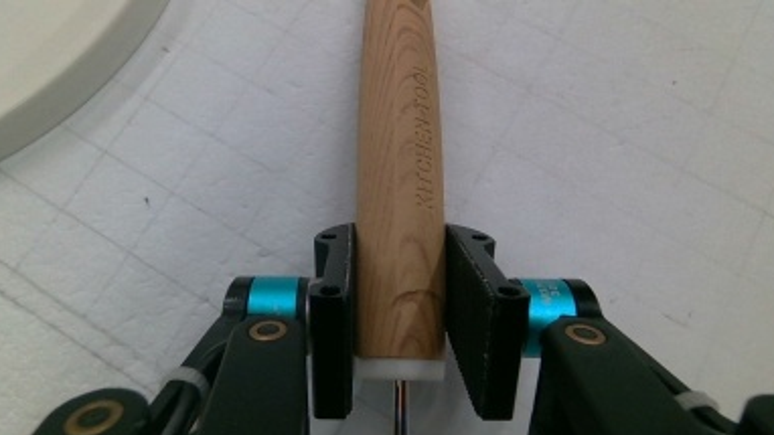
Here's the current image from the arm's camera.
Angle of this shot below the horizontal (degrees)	75
